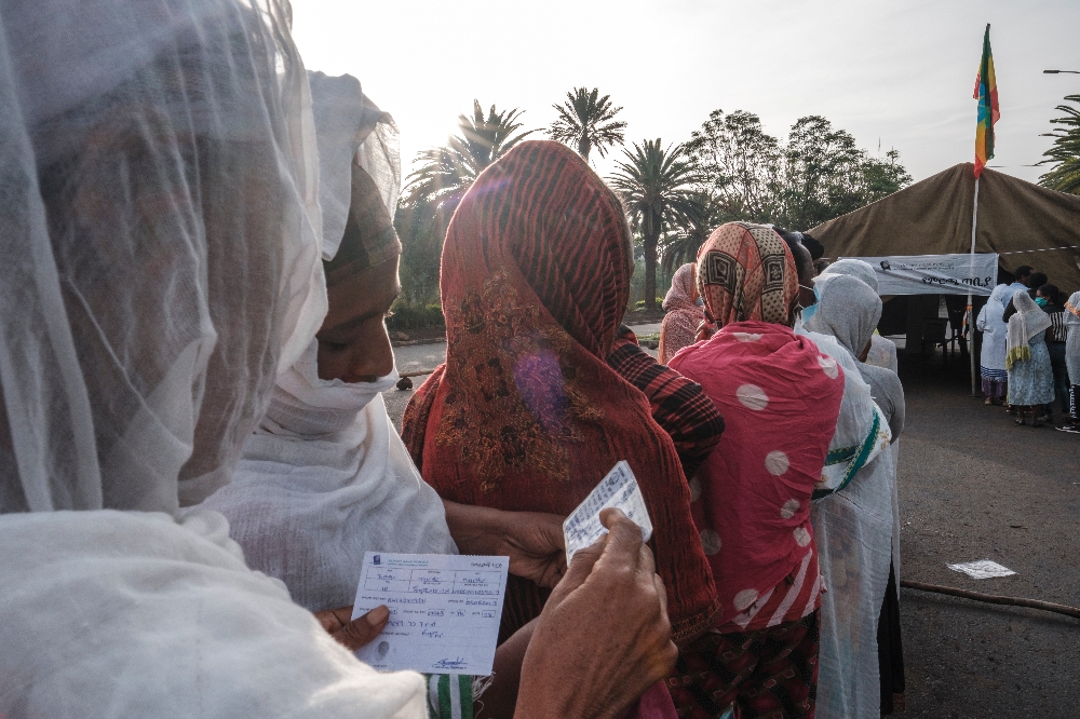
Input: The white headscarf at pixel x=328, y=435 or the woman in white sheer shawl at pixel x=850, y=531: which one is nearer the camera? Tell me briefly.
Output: The white headscarf is in front.
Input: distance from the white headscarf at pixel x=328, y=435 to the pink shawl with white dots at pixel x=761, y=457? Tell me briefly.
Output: Around 0.89 meters.
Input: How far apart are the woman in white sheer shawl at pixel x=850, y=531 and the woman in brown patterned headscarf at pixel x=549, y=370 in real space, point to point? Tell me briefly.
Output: Somewhere around 1.21 meters.
